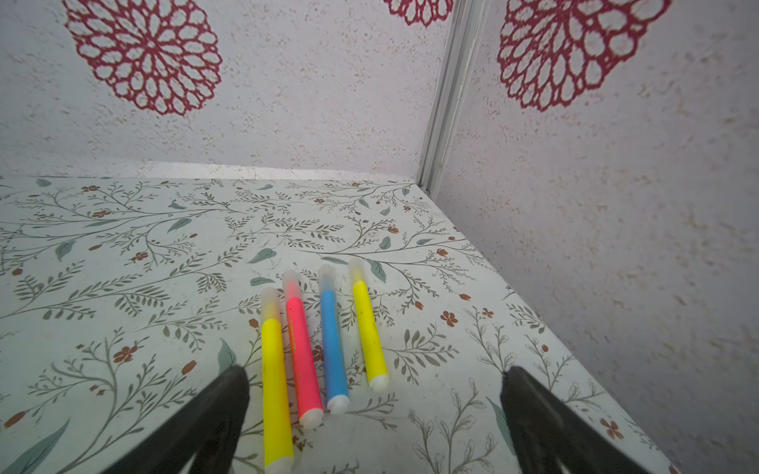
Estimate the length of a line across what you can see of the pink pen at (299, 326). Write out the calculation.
Real size ≈ 13.2 cm
Edges: (292, 270), (313, 428)
Apparent size = sqrt((313 - 292)^2 + (428 - 270)^2) = 159 px
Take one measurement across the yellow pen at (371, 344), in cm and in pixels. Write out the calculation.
Real size ≈ 13.4 cm
Edges: (353, 258), (381, 392)
Apparent size = sqrt((381 - 353)^2 + (392 - 258)^2) = 137 px
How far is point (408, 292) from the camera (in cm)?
28.3
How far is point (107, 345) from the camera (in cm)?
19.5
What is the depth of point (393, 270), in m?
0.308
